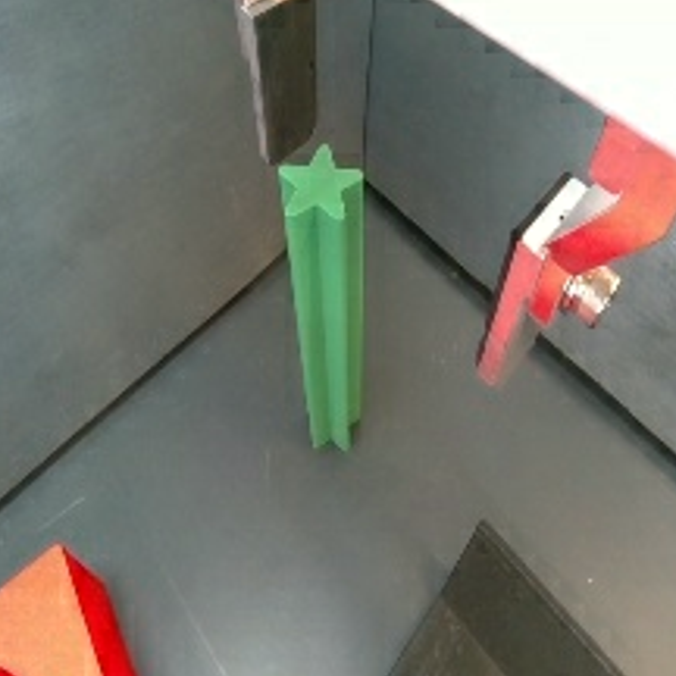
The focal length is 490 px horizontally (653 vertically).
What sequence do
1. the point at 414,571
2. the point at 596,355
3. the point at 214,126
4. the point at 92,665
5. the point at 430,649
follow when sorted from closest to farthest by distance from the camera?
the point at 92,665 < the point at 430,649 < the point at 414,571 < the point at 596,355 < the point at 214,126

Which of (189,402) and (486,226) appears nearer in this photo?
(189,402)

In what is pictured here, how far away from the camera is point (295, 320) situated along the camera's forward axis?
14.03 inches

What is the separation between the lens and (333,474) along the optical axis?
0.996 feet

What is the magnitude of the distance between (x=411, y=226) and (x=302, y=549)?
210 millimetres

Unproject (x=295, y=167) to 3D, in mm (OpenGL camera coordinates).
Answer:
(-17, 52, -201)

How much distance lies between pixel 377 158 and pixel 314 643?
0.277m

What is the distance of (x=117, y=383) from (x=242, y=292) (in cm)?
9.9

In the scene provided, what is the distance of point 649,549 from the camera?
0.905ft

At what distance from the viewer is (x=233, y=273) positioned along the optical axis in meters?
0.358

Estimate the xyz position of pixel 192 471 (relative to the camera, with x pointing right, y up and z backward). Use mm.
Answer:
(-90, -62, -307)

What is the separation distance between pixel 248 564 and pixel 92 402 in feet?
0.425

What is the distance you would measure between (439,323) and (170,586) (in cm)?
21.5

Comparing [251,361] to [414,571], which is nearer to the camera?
[414,571]

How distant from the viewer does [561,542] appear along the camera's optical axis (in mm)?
279

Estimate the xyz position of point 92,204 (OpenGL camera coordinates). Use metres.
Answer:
(-0.154, 0.063, -0.309)

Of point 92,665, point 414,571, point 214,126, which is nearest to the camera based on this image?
point 92,665

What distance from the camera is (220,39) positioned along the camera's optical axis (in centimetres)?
34.1

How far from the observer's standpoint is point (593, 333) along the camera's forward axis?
1.027 feet

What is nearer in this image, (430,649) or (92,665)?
(92,665)

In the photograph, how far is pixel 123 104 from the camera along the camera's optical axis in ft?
1.029

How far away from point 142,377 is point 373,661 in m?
0.204

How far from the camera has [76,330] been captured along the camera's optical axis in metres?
0.309
